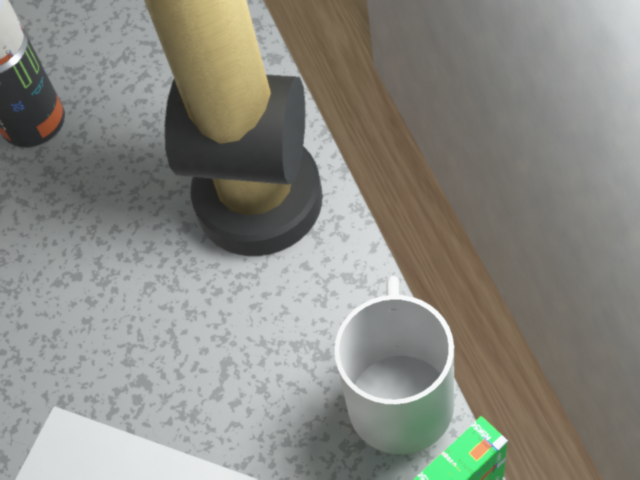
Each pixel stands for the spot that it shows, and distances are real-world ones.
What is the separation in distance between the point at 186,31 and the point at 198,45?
0.056ft

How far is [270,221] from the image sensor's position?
39.41 inches

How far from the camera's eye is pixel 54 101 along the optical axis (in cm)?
109.4

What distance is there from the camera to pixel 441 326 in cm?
85.7

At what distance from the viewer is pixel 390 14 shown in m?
1.823

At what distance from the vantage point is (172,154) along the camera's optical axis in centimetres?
92.4

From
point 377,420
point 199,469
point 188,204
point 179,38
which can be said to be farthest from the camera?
point 188,204

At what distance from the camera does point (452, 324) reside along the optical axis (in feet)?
5.987

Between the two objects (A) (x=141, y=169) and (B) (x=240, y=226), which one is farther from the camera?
(A) (x=141, y=169)

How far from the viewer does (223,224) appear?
3.297 ft

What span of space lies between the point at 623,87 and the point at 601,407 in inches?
24.07

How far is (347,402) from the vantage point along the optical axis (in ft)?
2.919

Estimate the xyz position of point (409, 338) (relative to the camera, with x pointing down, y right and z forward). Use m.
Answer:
(0.080, 0.073, 0.924)

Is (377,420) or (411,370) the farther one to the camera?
(411,370)

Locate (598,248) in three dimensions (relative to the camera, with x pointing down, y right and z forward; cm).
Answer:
(1.0, 31.8, 129.8)

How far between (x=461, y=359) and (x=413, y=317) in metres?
0.927

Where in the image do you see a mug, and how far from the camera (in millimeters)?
[397, 367], 952 millimeters

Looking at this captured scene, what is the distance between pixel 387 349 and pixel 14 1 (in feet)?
1.913
